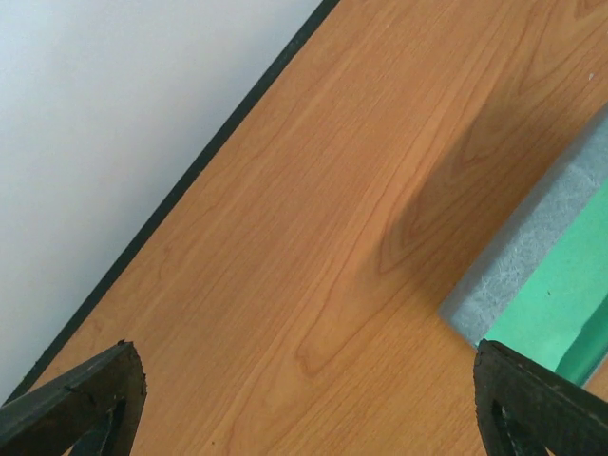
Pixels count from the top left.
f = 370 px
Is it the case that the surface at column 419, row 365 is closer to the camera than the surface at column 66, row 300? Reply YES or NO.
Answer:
YES
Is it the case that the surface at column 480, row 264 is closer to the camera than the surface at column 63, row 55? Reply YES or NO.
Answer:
YES
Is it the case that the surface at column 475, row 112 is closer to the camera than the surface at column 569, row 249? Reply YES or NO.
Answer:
NO
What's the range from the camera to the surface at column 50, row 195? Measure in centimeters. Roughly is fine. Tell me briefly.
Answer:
It's about 30 centimetres away.
